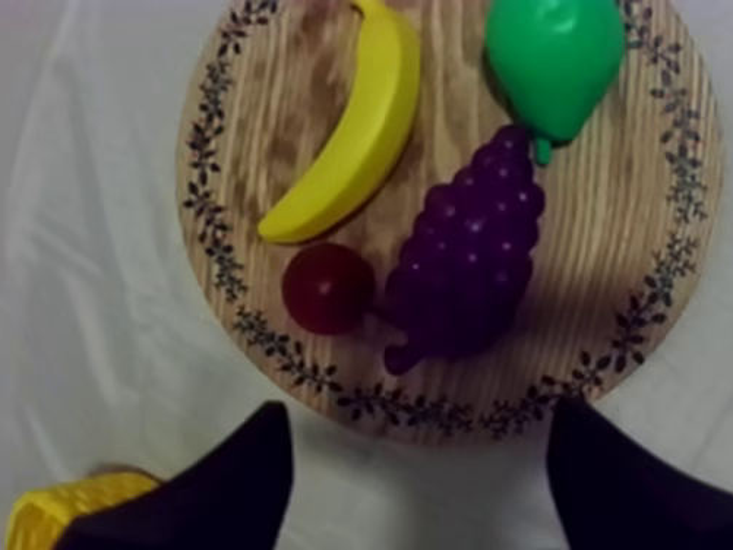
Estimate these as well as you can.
- Can you tell if the round wooden board located at (632, 190) is more than 140 mm away from the camera?
- yes
- i need the depth for the green pear located at (553, 60)
- 241 mm
- depth of the banana located at (347, 130)
- 301 mm
- So how far away from us is the small red fruit located at (325, 288) in this picture?
- 312 mm
- For this image, determine the depth of the point at (167, 129).
- 383 mm
